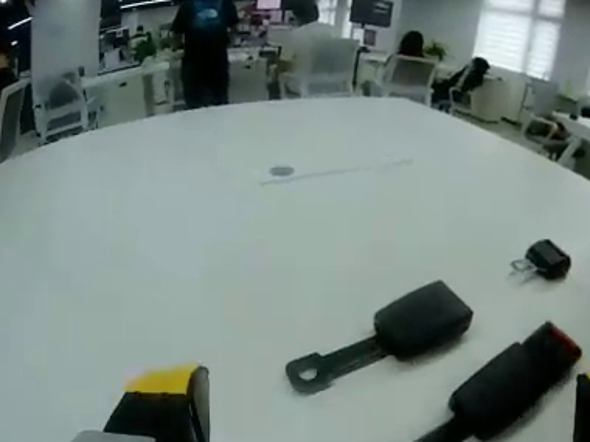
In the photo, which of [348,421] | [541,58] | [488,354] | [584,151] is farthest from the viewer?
[541,58]

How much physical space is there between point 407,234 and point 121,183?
470 mm

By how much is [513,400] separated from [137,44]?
3992 millimetres

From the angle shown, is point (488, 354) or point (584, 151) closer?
point (488, 354)

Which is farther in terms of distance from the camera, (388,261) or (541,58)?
(541,58)

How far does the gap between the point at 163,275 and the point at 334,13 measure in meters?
6.11

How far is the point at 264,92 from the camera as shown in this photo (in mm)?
2936

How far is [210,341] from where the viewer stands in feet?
0.84

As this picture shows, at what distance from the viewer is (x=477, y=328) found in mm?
251

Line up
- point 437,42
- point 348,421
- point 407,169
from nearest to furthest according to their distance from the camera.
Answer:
point 348,421, point 407,169, point 437,42

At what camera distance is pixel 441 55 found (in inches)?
176.27

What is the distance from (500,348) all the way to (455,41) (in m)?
6.20

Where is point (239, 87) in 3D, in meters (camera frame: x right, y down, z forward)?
(-0.571, -1.223, 2.891)

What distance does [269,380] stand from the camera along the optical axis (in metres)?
0.23

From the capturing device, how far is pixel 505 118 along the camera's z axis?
11.420ft

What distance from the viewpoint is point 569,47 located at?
2964 mm

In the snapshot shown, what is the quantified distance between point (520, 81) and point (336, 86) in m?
3.10

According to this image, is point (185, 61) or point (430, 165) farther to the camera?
point (185, 61)

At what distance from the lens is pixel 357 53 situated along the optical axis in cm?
258.9

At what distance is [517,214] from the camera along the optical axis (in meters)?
0.42

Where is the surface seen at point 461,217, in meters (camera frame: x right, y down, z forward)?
(0.231, -0.004, 0.417)

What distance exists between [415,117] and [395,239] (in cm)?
71.6

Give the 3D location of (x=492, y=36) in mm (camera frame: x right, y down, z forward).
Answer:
(3057, -3144, 4084)
